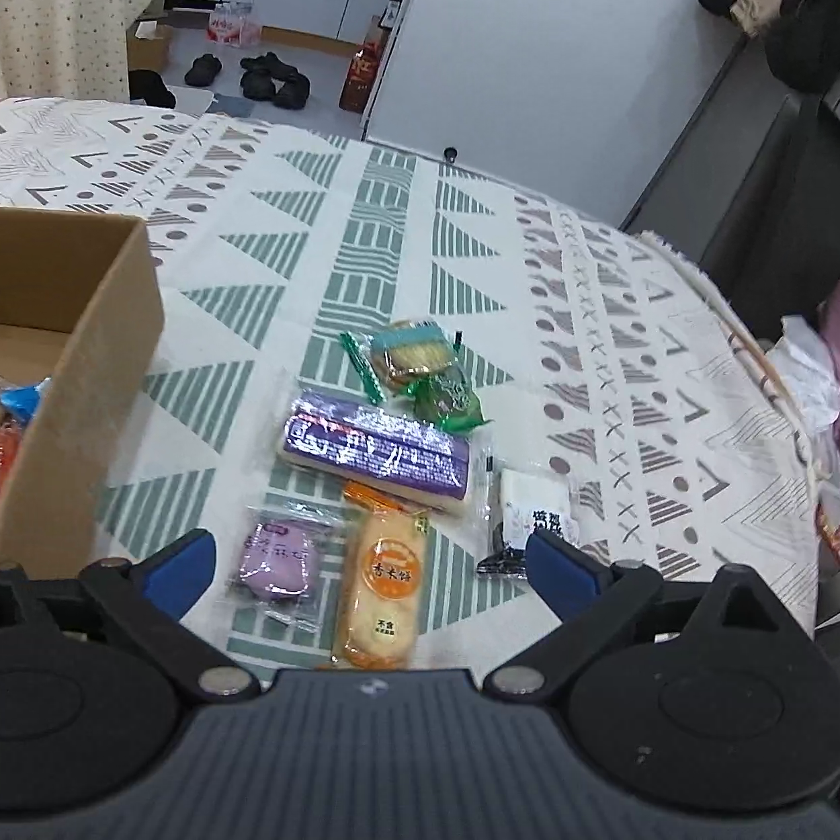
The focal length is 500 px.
Suppose you stand behind the camera facing the same way. Which shoulder, right or left, is the round purple snack at (x=274, y=565) farther from? right
Scanning sideways across the image, starting from which edge, left or right, would the cardboard box at (x=27, y=295) turn up later? right
